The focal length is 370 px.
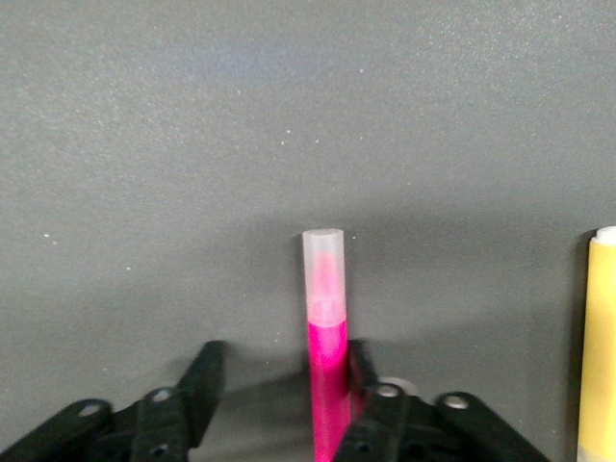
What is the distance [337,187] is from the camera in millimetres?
143

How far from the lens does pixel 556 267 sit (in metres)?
0.151

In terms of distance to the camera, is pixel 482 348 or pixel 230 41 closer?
pixel 230 41

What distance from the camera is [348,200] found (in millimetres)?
144

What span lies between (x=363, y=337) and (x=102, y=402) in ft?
0.310

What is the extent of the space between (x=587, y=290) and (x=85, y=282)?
201 millimetres

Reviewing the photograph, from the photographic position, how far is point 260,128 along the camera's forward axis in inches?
5.43

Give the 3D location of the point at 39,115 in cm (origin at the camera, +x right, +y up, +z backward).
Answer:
(-9.8, 4.4, -13.4)

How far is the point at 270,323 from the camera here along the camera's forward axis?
0.495 ft

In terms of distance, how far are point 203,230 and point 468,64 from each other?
0.384ft

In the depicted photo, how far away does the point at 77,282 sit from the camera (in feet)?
0.475

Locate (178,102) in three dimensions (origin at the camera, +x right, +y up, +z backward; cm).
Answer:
(-4.8, 4.8, -13.5)

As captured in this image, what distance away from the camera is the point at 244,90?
0.444 ft

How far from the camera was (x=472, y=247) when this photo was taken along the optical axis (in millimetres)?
149

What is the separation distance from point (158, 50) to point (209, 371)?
118mm

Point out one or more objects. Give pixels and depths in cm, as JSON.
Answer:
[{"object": "pink marker", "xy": [326, 322], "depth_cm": 14.3}]

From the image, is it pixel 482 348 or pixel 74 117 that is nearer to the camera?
pixel 74 117
